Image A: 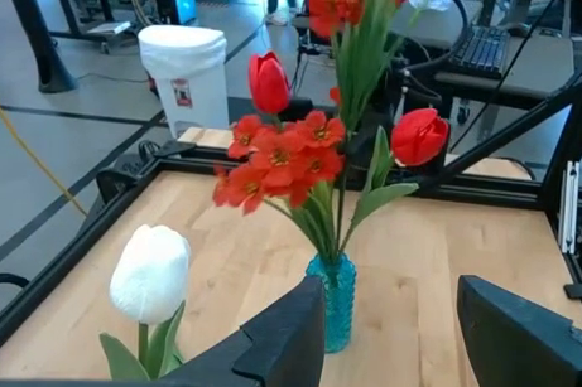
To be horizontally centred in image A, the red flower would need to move left.
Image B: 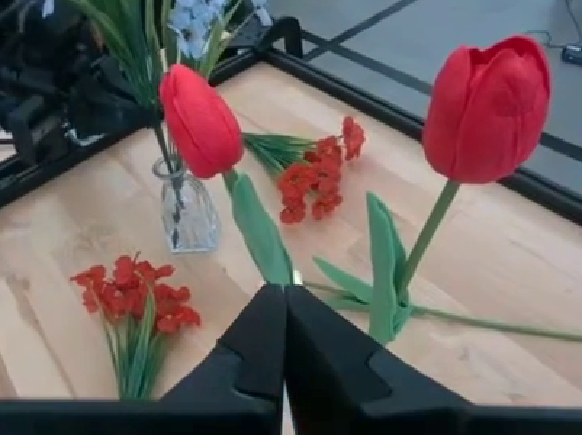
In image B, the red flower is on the right.
